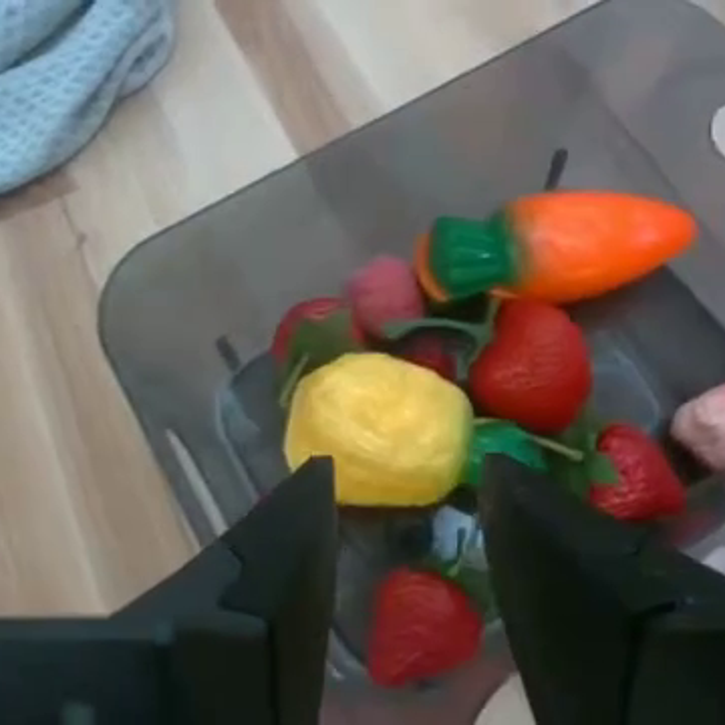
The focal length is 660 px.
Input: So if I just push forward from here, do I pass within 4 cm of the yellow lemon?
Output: yes
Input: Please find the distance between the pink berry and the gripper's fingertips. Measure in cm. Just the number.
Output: 14
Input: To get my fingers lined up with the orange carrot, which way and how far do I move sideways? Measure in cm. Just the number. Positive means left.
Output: -6
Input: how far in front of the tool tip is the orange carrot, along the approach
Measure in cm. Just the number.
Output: 12
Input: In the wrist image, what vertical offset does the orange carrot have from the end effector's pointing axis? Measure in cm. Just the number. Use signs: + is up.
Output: 2
